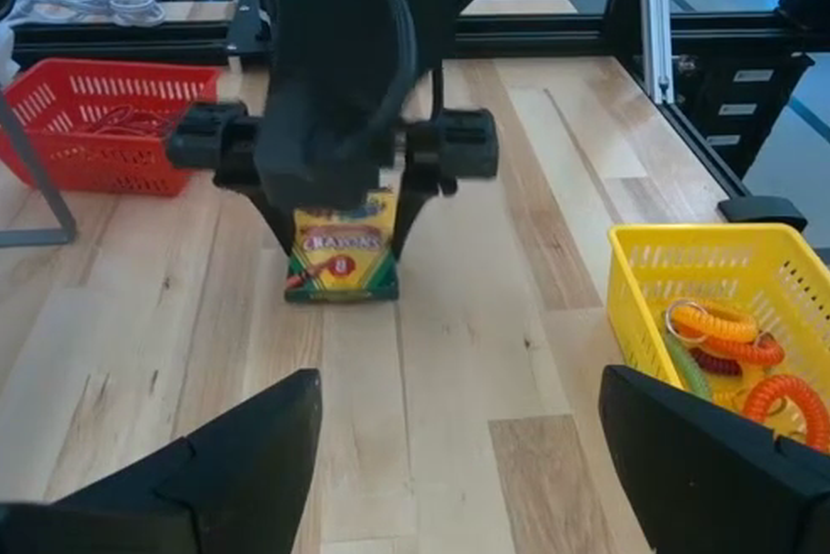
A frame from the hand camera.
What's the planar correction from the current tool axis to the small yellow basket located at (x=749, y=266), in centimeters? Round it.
19 cm to the right; 4 cm down
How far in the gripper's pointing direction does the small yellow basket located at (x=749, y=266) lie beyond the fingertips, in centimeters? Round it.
22 cm
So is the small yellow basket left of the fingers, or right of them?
right
